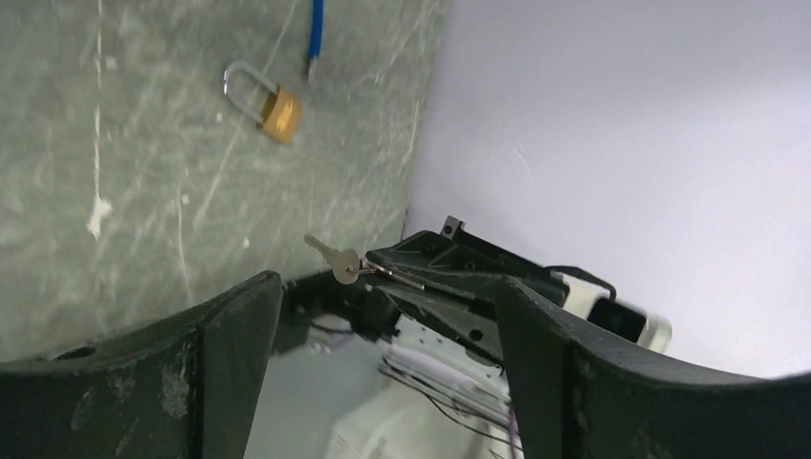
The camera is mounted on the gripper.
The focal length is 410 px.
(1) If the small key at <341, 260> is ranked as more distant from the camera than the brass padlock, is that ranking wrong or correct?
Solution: wrong
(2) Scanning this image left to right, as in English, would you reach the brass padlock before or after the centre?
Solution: before
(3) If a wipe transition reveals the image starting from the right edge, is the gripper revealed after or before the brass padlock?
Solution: before
